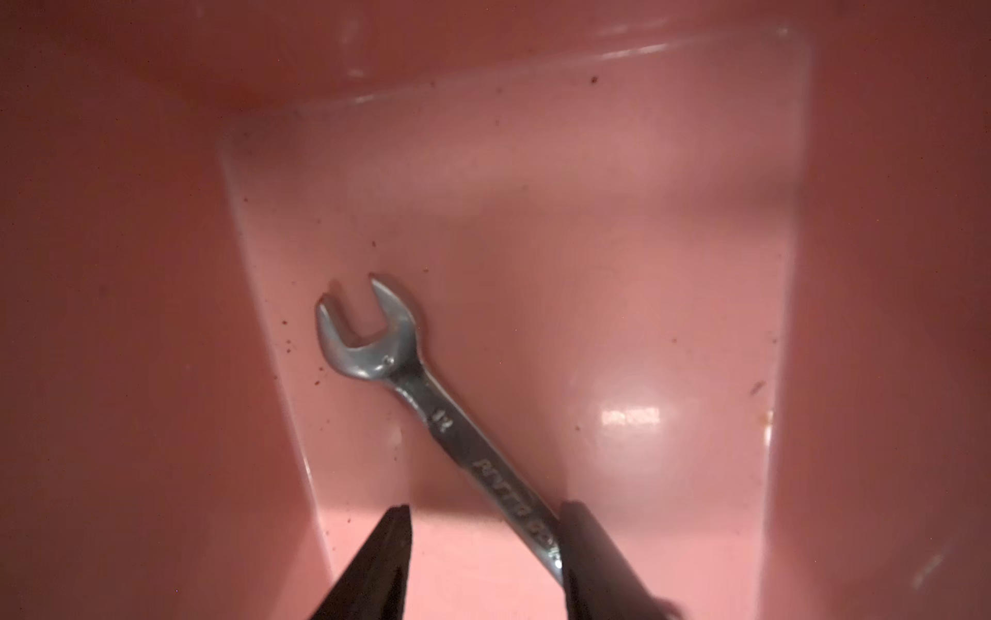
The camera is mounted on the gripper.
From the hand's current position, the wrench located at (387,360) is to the left.
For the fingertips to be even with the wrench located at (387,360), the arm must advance 0.6 inches.
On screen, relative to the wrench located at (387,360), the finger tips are lower.
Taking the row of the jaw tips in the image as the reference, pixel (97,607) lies below it.
